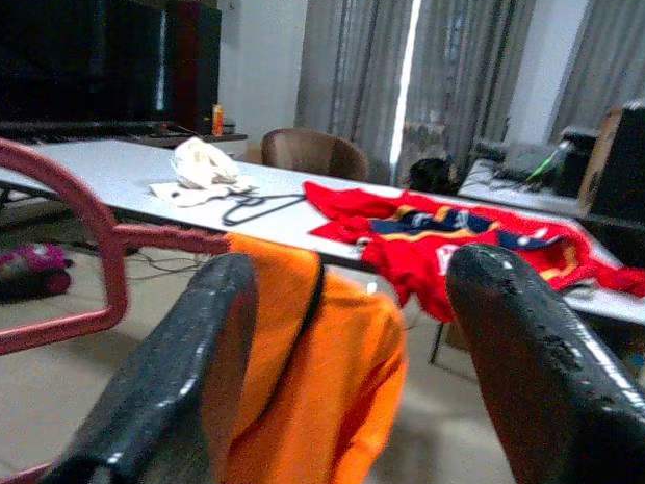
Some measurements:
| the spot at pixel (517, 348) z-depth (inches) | 3 |
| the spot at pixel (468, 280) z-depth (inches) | 4 |
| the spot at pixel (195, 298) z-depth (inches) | 3 |
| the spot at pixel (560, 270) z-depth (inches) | 28 |
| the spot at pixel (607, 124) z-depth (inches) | 51 |
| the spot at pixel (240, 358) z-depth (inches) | 3 |
